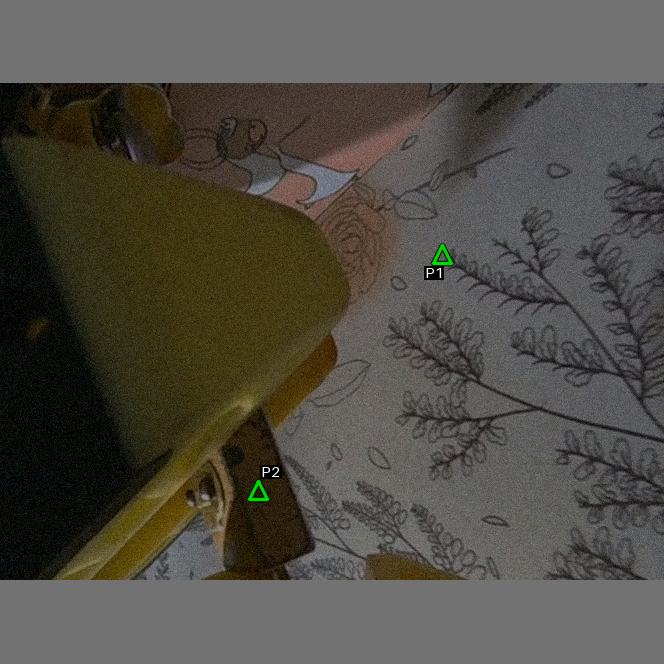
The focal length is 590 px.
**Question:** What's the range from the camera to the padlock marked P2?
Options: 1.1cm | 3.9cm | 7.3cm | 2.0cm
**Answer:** 7.3cm

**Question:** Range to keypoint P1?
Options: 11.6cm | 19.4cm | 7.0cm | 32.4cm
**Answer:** 11.6cm

